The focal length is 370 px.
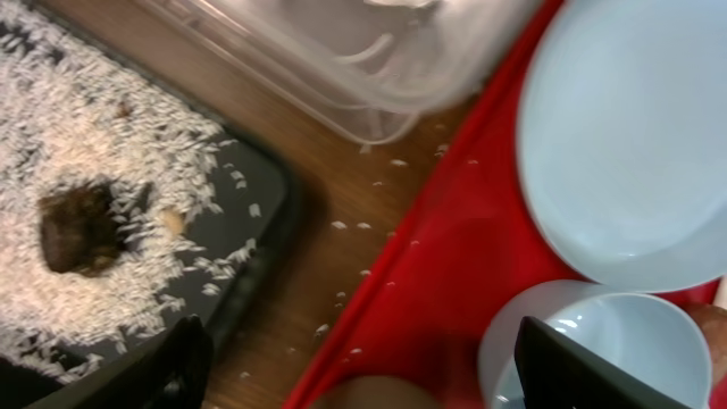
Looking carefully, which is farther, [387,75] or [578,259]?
[578,259]

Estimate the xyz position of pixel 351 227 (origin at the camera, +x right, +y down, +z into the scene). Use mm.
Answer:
(-7, 12, 206)

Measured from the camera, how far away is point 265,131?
0.19 metres

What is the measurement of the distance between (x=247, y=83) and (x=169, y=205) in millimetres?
74

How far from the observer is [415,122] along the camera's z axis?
0.637 ft

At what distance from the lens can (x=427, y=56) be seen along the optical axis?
18.7 cm

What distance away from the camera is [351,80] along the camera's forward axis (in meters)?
0.18

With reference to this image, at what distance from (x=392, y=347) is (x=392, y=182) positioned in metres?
0.10

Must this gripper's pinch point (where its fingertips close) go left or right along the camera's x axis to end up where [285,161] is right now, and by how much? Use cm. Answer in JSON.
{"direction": "left", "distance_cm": 4.1}

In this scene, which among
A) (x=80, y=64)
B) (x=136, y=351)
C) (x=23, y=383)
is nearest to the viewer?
(x=136, y=351)

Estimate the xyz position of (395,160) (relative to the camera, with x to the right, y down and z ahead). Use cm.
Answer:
(1.7, -2.4, 20.2)

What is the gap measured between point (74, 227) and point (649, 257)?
31.0 centimetres

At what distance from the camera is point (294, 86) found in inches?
7.29

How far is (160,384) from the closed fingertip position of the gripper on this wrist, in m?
0.05

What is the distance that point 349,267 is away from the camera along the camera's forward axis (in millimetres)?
211

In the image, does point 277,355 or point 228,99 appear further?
point 277,355

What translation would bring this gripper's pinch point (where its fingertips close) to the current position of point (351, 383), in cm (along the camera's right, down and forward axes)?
(-0.7, 7.2, 12.2)

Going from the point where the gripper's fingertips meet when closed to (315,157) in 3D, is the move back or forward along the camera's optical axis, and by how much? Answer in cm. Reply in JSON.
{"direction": "forward", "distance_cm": 10.1}

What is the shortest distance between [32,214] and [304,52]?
6.22 inches

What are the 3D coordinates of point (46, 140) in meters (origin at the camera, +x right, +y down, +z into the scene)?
(-0.154, -0.032, 0.177)

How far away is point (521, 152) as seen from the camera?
203 millimetres

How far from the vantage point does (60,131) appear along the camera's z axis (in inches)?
6.96

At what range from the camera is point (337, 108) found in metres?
0.19

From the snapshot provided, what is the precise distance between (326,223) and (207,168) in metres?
0.07

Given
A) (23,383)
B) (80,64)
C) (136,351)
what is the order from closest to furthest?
1. (136,351)
2. (80,64)
3. (23,383)

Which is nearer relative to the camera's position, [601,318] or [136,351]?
[136,351]

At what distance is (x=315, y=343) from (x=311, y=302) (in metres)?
0.03
